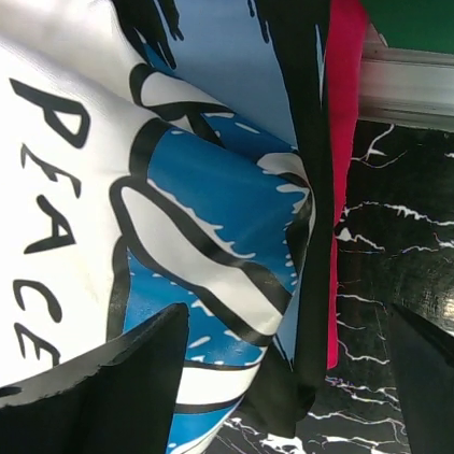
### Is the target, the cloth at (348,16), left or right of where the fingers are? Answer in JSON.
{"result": "right"}

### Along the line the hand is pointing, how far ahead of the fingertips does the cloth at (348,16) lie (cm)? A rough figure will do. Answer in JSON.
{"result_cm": 12}

